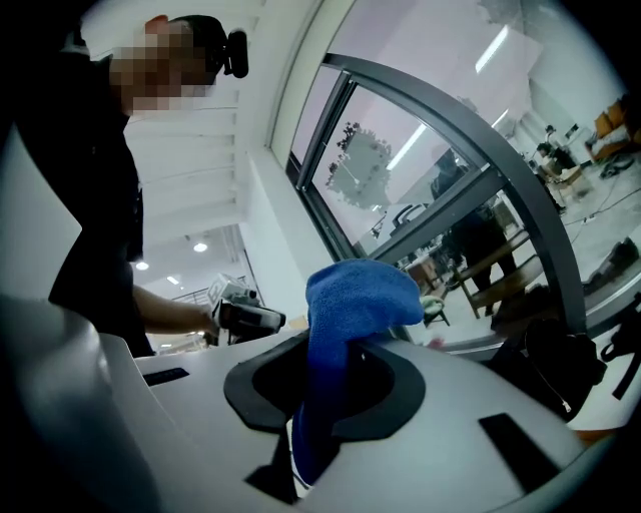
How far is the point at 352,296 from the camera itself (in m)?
0.09

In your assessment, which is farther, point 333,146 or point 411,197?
point 333,146

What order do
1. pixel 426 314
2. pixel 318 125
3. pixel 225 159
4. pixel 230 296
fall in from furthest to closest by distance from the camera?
pixel 225 159
pixel 426 314
pixel 318 125
pixel 230 296

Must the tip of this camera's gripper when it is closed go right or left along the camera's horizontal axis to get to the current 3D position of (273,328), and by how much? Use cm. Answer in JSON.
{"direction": "left", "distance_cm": 8.7}

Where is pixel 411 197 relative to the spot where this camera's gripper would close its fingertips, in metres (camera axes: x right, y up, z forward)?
(0.357, 0.292, 0.457)

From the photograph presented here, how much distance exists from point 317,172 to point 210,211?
1941mm

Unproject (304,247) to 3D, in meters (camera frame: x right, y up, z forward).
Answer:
(-0.141, 0.045, 0.954)

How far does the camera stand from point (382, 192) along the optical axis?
66.7cm

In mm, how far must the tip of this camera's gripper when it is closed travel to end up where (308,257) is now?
832

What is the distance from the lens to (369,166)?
26.43 inches

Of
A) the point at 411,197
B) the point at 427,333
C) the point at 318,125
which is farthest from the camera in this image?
the point at 427,333

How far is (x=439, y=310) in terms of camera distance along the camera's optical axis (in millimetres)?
1172

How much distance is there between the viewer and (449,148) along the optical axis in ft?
1.28

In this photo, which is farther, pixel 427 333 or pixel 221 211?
pixel 221 211

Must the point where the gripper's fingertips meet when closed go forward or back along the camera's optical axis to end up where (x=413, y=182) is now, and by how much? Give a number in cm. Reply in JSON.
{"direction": "forward", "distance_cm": 43.2}

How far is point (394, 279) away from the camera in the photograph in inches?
3.96

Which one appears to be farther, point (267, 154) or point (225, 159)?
point (225, 159)

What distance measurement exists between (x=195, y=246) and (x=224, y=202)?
15.448 feet

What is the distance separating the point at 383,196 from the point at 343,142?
0.40 meters

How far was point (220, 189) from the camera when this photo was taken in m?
1.80

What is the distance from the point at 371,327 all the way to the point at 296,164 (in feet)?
4.11

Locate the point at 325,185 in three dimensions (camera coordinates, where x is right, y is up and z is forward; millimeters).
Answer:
(-14, 466, 965)

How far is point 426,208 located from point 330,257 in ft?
2.07

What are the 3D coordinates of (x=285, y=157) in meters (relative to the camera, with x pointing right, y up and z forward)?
(-0.346, 0.818, 1.122)

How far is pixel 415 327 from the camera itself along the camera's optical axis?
1.00 m

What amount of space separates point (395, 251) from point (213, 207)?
2.53 meters

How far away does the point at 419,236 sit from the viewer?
0.55m
